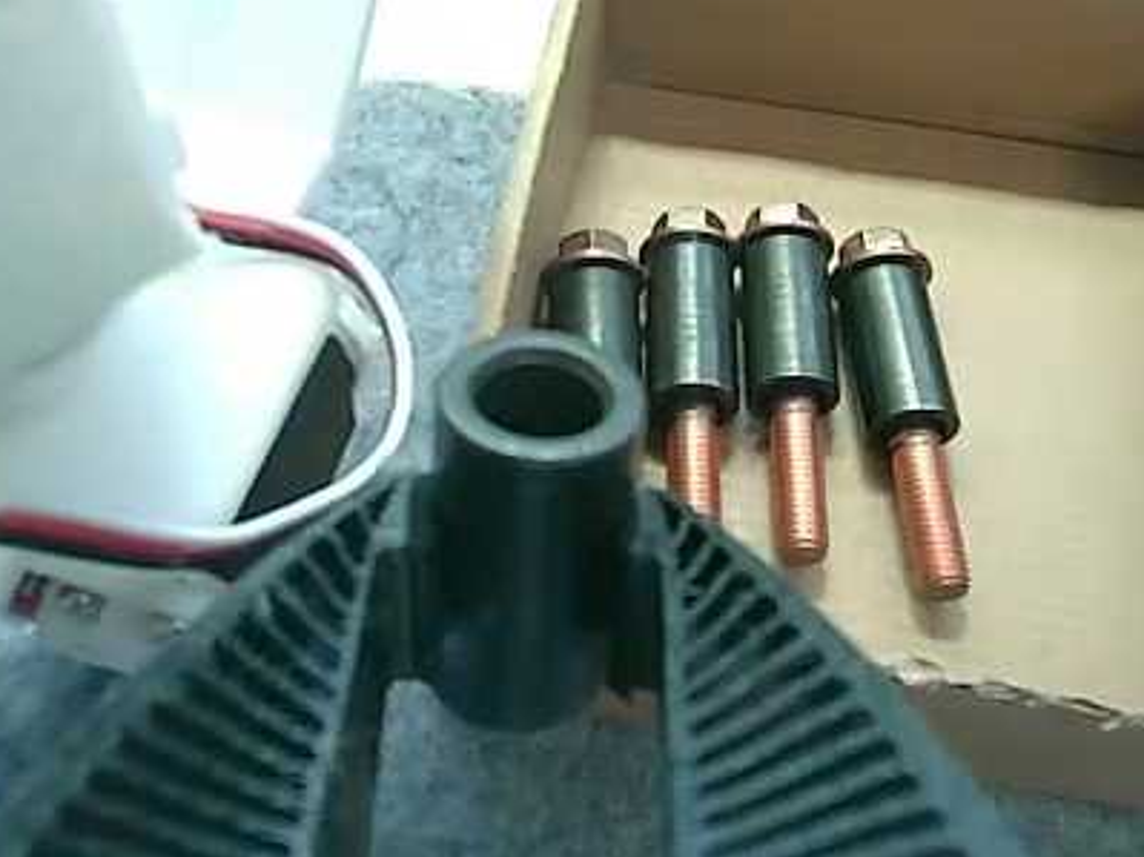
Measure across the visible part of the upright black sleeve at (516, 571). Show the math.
True size ≈ 3.7 cm
Opposite edges: (496, 728), (548, 333)
Size in the image = √((548 − 496)² + (728 − 333)²) = 398 px
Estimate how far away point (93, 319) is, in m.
0.129
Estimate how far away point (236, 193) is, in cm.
16.1
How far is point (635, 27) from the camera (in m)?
0.293
